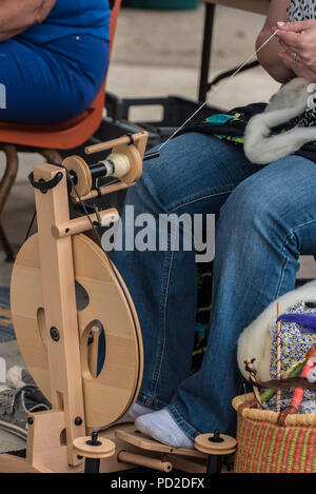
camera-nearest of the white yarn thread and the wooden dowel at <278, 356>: The wooden dowel
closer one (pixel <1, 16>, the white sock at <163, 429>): The white sock at <163, 429>
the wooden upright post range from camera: 2.61 m
